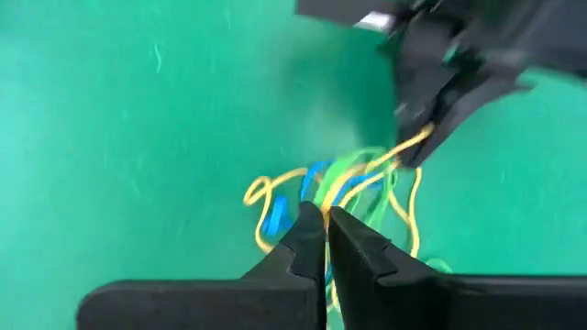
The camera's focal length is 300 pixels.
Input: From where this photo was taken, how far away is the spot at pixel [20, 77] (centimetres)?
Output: approx. 21.3 centimetres
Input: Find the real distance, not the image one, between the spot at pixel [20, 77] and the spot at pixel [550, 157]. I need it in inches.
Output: approx. 16.2 inches
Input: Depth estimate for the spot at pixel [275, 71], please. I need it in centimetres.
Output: approx. 22.5 centimetres
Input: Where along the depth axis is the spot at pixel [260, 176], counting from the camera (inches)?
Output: approx. 8.9 inches
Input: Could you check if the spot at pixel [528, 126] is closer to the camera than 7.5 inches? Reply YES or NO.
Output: NO
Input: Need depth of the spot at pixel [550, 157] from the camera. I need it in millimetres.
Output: approx. 241 millimetres
